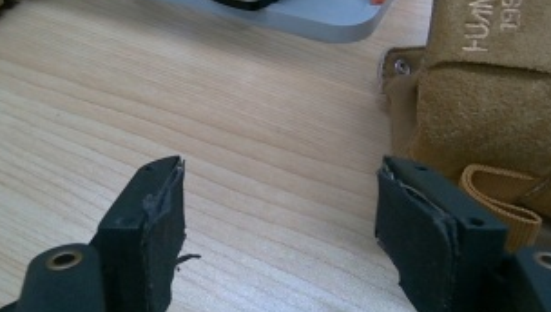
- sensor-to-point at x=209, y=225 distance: 16.8 centimeters
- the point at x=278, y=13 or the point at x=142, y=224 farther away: the point at x=278, y=13
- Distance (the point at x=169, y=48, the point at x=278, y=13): 7.2 centimeters
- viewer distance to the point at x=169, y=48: 24.8 centimeters
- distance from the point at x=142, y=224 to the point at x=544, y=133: 10.8 centimeters
